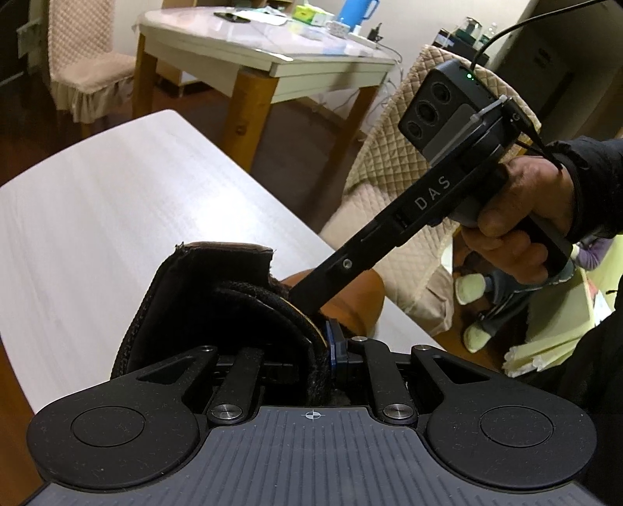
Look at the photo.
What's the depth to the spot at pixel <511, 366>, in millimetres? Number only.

1114

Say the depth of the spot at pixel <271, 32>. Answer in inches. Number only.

29.0

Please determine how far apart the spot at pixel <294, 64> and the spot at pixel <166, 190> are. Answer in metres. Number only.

0.535

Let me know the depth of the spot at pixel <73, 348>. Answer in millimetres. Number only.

198

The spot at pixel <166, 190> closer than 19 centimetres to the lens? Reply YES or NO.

NO.

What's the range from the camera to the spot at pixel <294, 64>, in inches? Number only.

25.4

